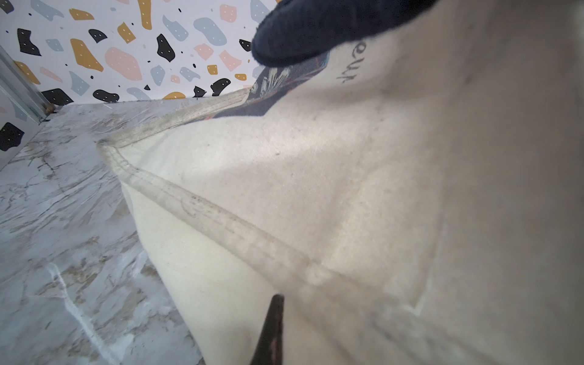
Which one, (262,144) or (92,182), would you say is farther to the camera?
(92,182)

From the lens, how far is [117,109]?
405mm

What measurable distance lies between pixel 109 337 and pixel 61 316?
2.14 inches

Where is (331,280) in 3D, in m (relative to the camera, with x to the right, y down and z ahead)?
(0.015, 0.030, 0.072)

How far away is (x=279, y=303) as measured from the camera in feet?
0.225

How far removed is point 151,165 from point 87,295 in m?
0.147

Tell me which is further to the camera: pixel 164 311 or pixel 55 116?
pixel 55 116

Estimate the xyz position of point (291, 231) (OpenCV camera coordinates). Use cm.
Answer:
(0.1, 1.7, 9.1)

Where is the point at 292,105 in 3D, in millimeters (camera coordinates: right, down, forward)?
(2, -47, 121)

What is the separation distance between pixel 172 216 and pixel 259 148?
0.224 ft

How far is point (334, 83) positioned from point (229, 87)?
43.4 centimetres

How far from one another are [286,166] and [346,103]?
0.137 feet

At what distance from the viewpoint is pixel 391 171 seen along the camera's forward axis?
0.077m

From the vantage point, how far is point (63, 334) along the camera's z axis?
0.179 meters

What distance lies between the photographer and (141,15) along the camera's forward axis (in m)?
0.363

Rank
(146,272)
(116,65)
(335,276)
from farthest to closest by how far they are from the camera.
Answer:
(116,65), (146,272), (335,276)

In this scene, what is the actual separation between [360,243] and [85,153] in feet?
1.432

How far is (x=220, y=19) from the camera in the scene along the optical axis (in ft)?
1.271

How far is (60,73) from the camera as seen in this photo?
0.399m

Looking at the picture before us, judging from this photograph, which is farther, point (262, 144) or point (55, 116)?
point (55, 116)

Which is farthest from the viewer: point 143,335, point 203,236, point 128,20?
point 128,20

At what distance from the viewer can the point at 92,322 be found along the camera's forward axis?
0.607 ft

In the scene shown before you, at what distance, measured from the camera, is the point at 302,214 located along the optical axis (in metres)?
0.093
